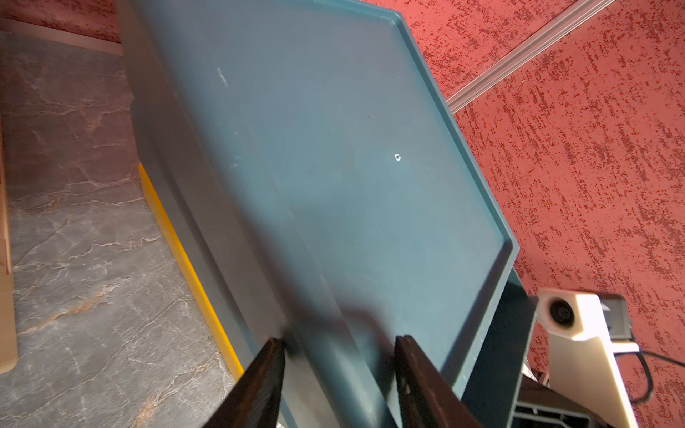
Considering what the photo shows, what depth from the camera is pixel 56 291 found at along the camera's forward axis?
0.646 ft

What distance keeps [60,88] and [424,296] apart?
0.37 meters

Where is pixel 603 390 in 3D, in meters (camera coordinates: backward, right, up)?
(-0.166, 0.183, -0.115)

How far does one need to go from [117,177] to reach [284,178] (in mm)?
250

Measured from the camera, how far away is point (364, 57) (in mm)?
154

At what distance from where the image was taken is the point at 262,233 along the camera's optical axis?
80 millimetres

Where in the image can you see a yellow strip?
[182,257]

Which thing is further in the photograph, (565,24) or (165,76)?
(565,24)

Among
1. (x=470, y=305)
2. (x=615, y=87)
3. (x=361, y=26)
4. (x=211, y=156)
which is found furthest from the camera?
(x=615, y=87)

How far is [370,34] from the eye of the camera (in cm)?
16.5

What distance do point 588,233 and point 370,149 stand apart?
68.4 cm

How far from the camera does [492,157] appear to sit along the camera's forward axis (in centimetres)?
66.9

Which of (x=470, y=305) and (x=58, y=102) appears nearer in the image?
(x=470, y=305)

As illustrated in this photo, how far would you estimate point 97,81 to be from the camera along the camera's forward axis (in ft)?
0.84

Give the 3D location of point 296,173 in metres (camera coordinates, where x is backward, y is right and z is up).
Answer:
(-0.100, -0.018, 0.015)

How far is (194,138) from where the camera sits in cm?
8.4

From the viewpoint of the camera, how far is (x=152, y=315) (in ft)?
0.74
